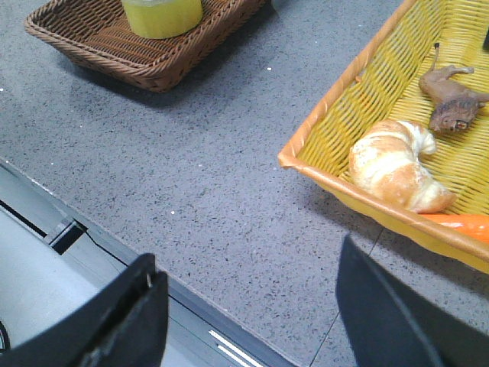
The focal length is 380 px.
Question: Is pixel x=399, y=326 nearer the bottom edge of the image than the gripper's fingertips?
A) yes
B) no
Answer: A

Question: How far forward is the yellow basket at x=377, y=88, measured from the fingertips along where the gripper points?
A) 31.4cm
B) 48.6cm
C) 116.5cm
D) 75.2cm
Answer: A

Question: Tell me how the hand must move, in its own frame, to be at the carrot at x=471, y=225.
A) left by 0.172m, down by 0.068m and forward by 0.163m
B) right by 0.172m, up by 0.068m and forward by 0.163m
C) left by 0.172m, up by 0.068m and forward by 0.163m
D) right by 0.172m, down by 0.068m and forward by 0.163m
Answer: D

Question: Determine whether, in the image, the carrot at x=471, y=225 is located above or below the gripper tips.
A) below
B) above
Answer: B

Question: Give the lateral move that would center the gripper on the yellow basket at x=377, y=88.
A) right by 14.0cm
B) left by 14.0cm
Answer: A

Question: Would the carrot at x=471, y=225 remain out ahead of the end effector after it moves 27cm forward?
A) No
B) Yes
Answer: A

